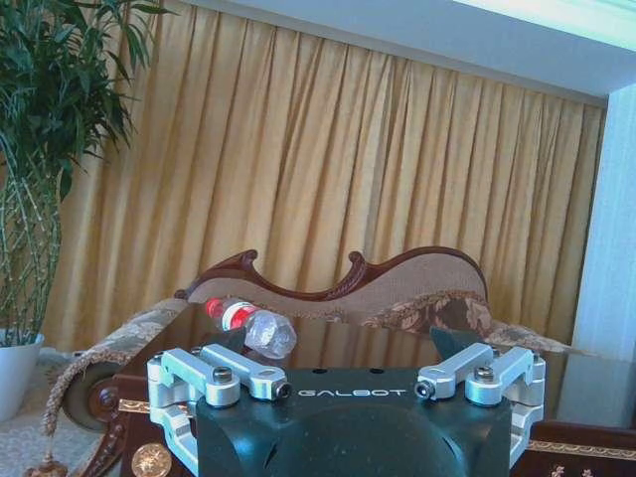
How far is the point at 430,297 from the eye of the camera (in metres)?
1.94

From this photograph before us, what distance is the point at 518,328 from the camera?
1931 millimetres

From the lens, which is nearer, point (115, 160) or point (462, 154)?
point (115, 160)

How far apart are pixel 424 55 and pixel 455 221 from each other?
115.8 cm

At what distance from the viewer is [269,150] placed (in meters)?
2.55

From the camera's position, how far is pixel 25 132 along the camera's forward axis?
5.438 feet

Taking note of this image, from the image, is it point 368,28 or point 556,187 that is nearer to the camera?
point 368,28

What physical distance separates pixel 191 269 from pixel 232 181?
2.052 ft

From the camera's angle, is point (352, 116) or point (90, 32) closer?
point (90, 32)

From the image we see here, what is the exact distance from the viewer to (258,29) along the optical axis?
253.7 centimetres

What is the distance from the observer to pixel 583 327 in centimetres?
243.1

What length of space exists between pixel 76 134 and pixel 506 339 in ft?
7.17

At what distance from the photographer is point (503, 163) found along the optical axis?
2856 millimetres

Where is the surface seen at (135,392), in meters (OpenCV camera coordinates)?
(-0.204, 0.165, 0.432)

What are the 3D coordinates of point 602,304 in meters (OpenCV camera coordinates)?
(1.693, 0.363, 2.320)

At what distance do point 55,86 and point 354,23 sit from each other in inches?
62.72

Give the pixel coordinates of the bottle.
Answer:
(247, 325)

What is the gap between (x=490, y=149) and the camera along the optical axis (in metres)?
2.83
